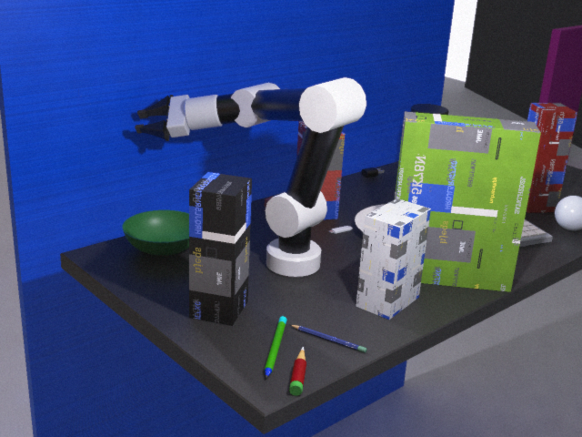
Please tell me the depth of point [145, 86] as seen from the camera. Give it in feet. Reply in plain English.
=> 4.8 ft.
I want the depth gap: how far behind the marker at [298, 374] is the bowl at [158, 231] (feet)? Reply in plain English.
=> 1.3 ft.
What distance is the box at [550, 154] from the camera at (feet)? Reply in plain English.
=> Approximately 4.9 ft.
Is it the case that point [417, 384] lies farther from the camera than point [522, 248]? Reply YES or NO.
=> YES.
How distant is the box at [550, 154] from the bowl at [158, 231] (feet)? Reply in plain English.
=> Somewhere around 2.5 ft.
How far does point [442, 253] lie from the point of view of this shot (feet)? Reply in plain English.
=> It's 4.0 ft away.
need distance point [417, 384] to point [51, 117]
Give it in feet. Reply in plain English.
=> My estimate is 5.1 ft.
